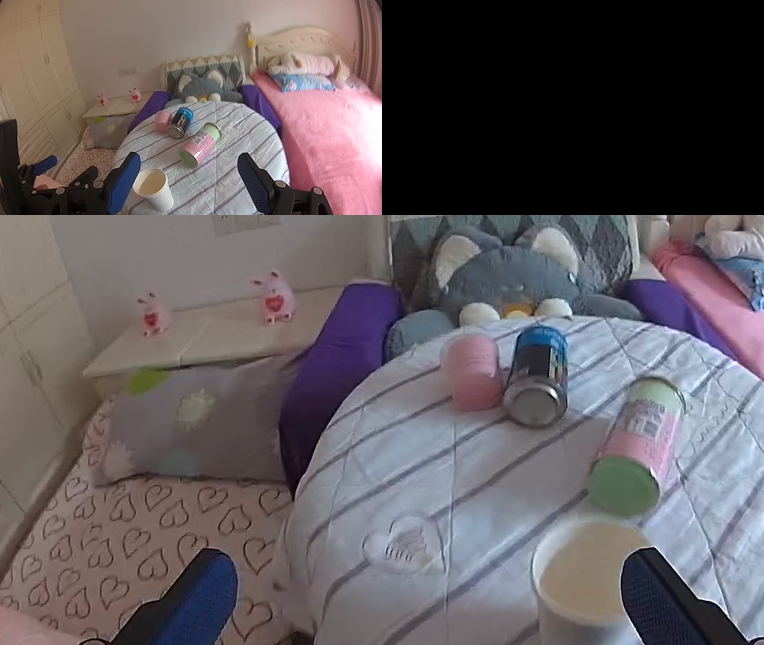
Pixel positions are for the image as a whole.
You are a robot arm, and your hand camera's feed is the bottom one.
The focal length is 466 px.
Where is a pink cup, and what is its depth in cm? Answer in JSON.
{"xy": [472, 371], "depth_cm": 47.6}
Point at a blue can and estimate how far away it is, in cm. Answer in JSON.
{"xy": [535, 373], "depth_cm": 44.1}
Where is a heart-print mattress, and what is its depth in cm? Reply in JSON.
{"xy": [151, 525], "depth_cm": 97.3}
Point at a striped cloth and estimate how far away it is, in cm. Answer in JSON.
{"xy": [437, 637], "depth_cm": 29.8}
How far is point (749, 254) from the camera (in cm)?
99.7
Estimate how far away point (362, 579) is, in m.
0.343
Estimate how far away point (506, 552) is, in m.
0.349
